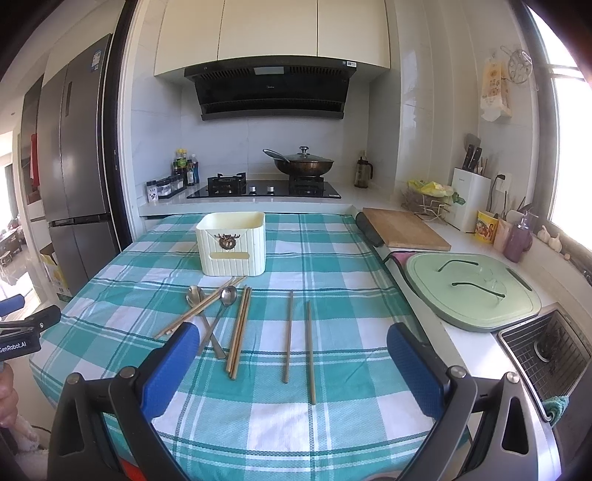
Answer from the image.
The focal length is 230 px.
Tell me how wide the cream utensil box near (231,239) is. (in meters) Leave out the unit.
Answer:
0.158
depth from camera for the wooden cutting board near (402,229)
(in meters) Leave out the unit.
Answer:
0.633
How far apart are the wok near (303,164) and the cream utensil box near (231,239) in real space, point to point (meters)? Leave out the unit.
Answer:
0.689
